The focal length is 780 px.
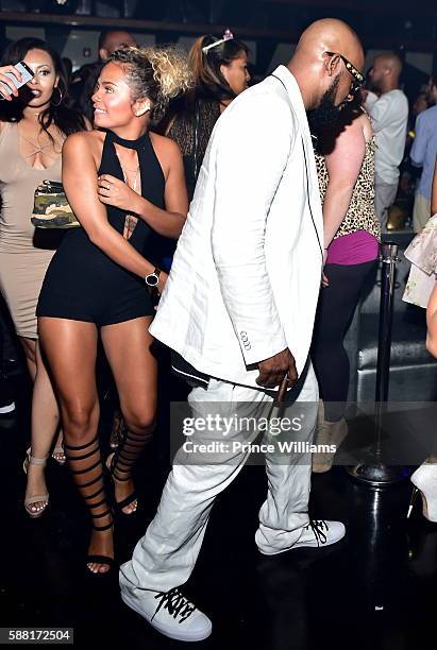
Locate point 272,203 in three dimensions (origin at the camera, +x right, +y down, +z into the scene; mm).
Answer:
(148, -332, 2135)

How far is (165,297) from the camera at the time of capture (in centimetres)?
228

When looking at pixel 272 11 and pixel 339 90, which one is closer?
pixel 339 90

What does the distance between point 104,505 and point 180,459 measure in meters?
0.53

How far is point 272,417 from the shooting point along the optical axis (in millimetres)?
2584

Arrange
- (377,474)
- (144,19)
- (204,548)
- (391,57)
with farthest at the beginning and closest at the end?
(144,19) > (391,57) > (377,474) > (204,548)

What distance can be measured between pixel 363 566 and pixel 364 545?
142 millimetres

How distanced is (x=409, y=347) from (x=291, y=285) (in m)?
2.34

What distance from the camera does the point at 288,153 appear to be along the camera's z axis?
2.03m

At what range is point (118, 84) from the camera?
2525mm

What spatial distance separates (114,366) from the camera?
8.70 ft

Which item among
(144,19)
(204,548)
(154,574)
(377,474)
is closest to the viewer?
(154,574)

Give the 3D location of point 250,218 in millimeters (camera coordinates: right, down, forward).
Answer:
(81, -270, 1979)

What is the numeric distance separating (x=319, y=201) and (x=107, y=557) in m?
1.40

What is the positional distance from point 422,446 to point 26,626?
201 cm

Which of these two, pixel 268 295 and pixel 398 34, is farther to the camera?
pixel 398 34

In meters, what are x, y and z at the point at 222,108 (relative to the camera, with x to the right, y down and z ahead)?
(0.02, -0.98, 3.54)

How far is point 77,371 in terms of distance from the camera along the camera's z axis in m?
2.49

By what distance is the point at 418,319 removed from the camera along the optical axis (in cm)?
454

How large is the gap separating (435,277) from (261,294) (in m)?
1.08

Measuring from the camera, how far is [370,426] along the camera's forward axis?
3.84 meters

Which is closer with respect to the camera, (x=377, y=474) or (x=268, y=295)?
(x=268, y=295)

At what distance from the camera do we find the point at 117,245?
2.47 m
